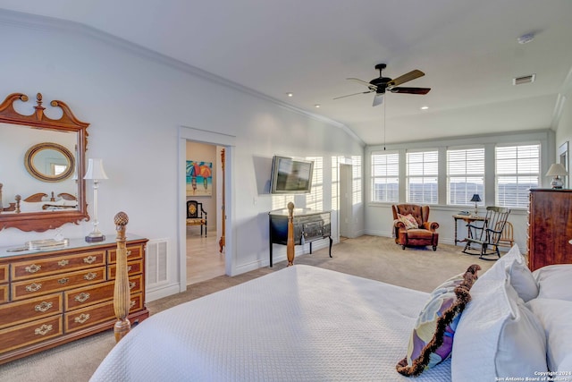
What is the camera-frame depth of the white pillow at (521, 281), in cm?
145.0
